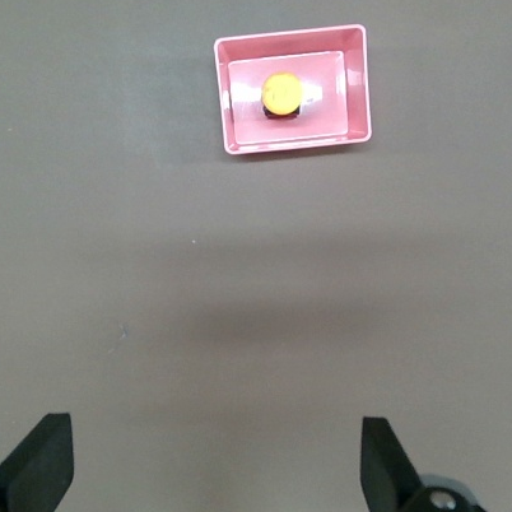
left/right distance from the fingertips to the pink tray at (355, 84)
Answer in a sentence.
The side offset from the fingertips to the pink tray at (355, 84) works out to 11.9 centimetres right.
how much further forward from the jaw tips to the pink tray at (355, 84)
Answer in a sentence.
Moving straight along its axis, the tool tip reaches the level of the pink tray at (355, 84) after 36.7 centimetres.
